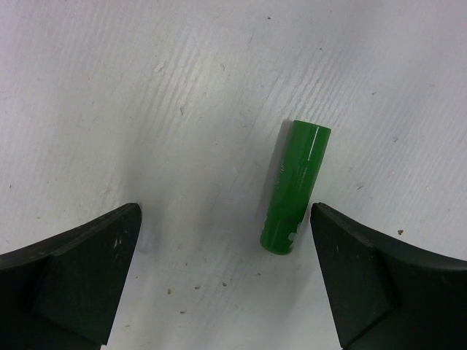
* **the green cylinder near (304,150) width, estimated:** 1.7 cm
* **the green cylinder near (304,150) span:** 6.6 cm
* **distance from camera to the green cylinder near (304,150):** 13.3 cm
